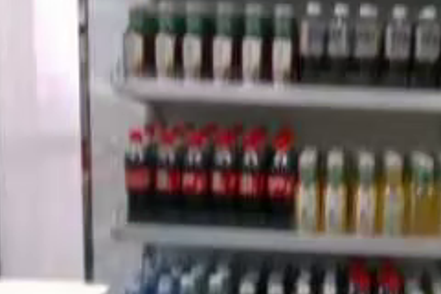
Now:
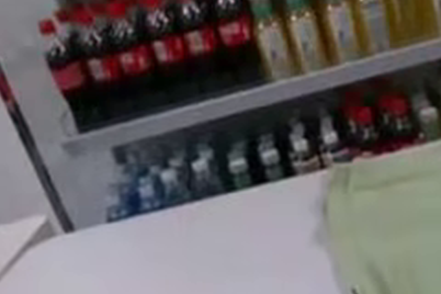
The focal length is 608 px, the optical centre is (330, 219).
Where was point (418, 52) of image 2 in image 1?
[420, 246]
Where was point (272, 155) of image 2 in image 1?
[278, 291]
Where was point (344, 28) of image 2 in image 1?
[367, 209]
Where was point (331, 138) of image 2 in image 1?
[330, 293]
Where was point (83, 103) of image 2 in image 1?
[141, 202]
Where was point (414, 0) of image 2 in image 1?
[428, 204]
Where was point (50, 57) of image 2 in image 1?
[129, 158]
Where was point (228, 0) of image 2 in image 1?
[282, 160]
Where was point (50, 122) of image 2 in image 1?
[109, 208]
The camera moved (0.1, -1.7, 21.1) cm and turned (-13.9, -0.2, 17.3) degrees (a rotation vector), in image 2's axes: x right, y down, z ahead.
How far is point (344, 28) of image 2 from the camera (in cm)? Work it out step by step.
Same point in image 1: (367, 209)
Lens distortion: small
Corrected for the turn = (367, 209) rotated by (13.9, 0.2, -17.3) degrees = (343, 49)
Disparity in y = 49 - 28 = 21 px
Pixels from centre = 49 - 219 = -170 px
Depth = (focal length * move down - pixels from centre * move ahead) / disparity = (608 * (-1.7) - (-170) * 21.1) / 21 = (-1033.6 - (-3587)) / 21 = 2553.4 / 21 = 121.6 cm
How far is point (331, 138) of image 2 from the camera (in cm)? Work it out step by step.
Same point in image 1: (330, 293)
Lens distortion: small
Corrected for the turn = (330, 293) rotated by (13.9, 0.2, -17.3) degrees = (332, 143)
Disparity in y = 143 - 138 = 5 px, too small to triangulate
Depth: about 130.6 cm
